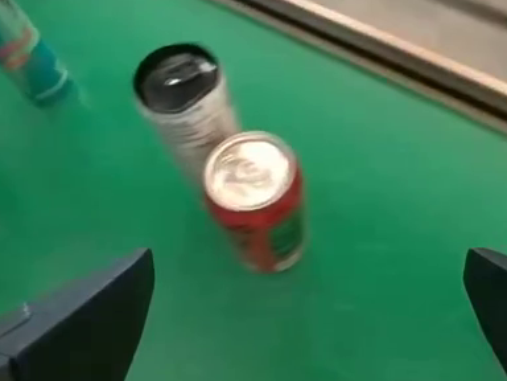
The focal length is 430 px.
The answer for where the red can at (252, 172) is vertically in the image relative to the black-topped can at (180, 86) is down.
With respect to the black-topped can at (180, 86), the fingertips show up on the right side of the frame.
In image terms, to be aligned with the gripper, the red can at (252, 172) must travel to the right.
